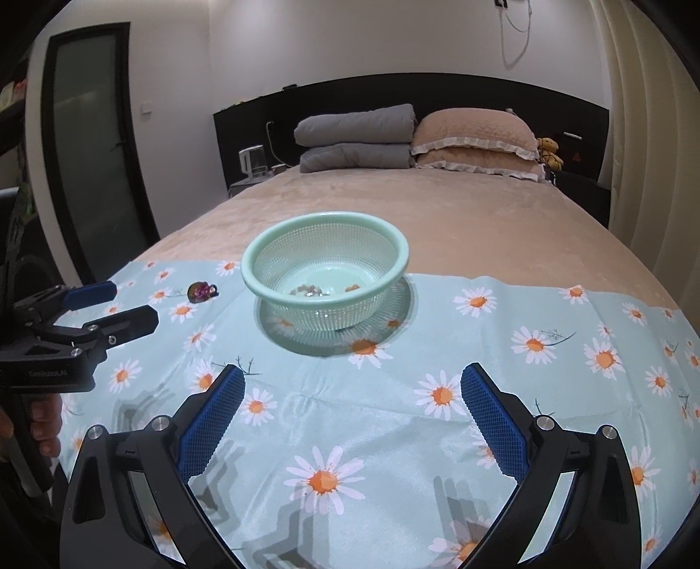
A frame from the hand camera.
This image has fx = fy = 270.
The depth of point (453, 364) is 25.2 centimetres.
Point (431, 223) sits 56.0 centimetres from the camera.
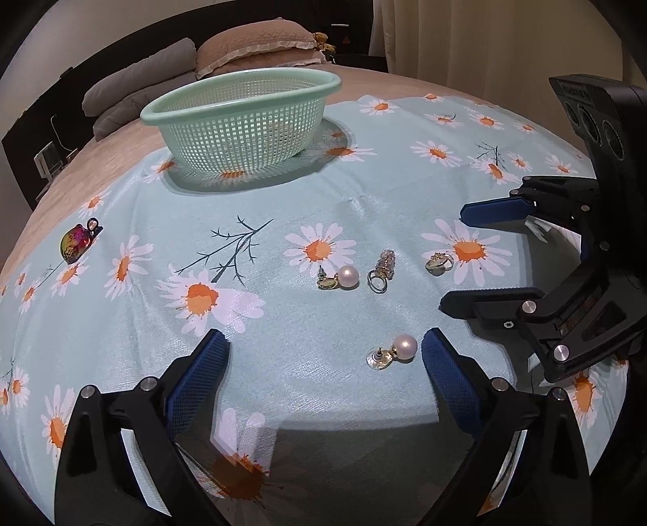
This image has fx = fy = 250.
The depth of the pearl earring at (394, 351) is 10.0 centimetres.
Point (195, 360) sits 8.0 centimetres from the camera.
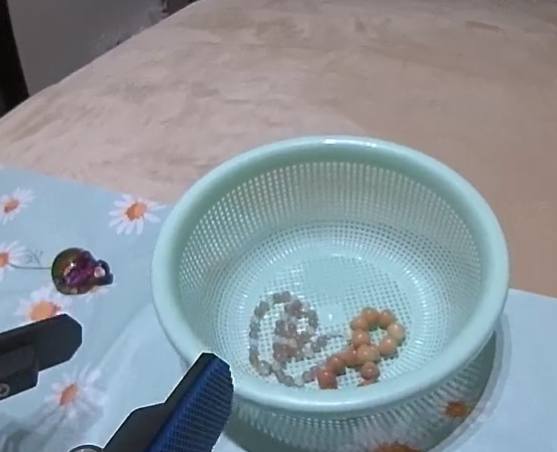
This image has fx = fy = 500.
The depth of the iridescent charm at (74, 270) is 39.2 centimetres.
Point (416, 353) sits 29.9 centimetres from the camera.
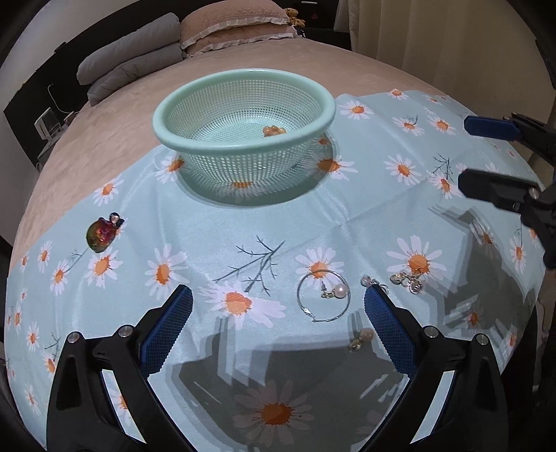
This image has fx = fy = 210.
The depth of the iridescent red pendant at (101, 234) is 19.5 centimetres.
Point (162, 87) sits 50.5 centimetres from the camera.
